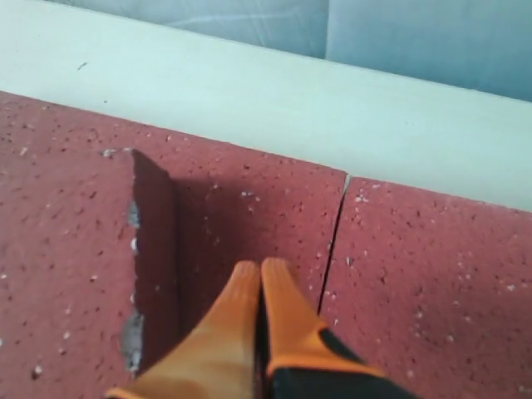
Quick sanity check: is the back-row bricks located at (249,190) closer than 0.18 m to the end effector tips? Yep
